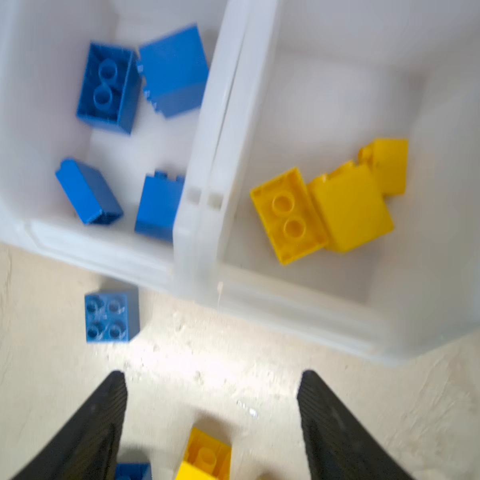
From the camera's view, the blue brick at 109,97 is located, with respect to the hand, on the left.
The gripper backs away from the blue lego at 173,67 by moving to the right.
The yellow lego at 295,231, as compared with the blue brick at 109,97, is found further to the right in the image.
Toward the yellow lego at 295,231, the blue lego at 173,67 must move in the image in this vertical direction: down.
Gripper direction (vertical, image) to get away from the blue brick at 109,97: down.
